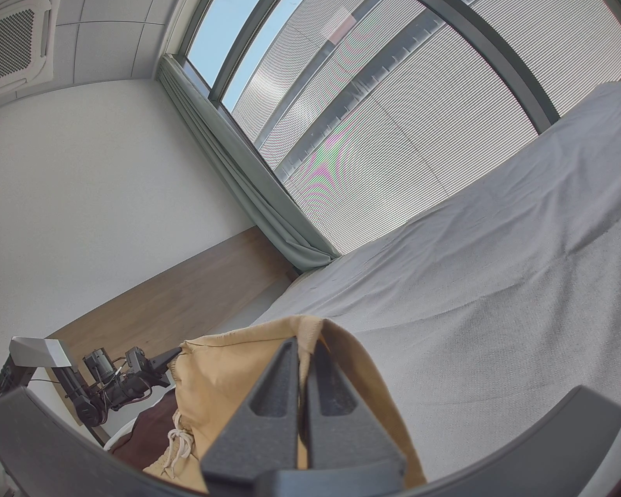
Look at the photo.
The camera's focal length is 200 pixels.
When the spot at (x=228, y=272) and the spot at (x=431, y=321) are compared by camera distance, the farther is the spot at (x=228, y=272).
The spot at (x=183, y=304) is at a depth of 888 millimetres.
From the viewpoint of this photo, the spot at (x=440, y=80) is 645 millimetres away.
